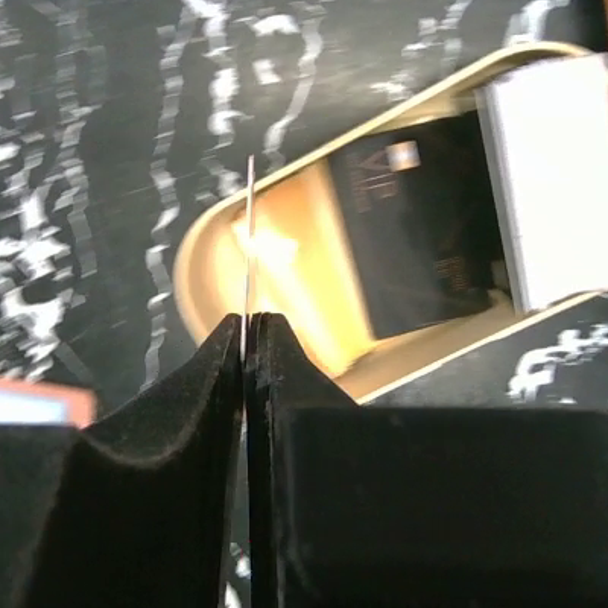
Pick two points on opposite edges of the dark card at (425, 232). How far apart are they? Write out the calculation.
Real size: about 8.4 cm
Opposite edges: (400, 130), (448, 320)
Size in the image = sqrt((448 - 400)^2 + (320 - 130)^2) = 196 px
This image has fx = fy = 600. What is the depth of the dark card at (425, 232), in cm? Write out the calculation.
Depth = focal length * real size / size in the image = 600 * 8.4 / 196 = 25.7 cm
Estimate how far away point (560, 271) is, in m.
0.216
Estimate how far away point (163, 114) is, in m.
0.273
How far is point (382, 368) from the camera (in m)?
0.256
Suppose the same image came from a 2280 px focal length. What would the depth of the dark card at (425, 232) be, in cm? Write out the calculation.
Depth = focal length * real size / size in the image = 2280 * 8.4 / 196 = 97.7 cm
